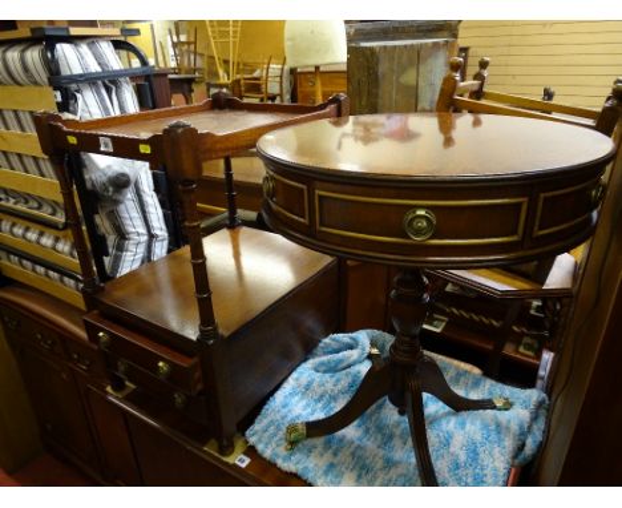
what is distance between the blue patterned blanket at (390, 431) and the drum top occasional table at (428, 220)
It's about 53.4 centimetres.
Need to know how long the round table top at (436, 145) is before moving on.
I make the round table top at (436, 145) about 51.0 centimetres.
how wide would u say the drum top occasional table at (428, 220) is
Best guess: 56.3 centimetres.
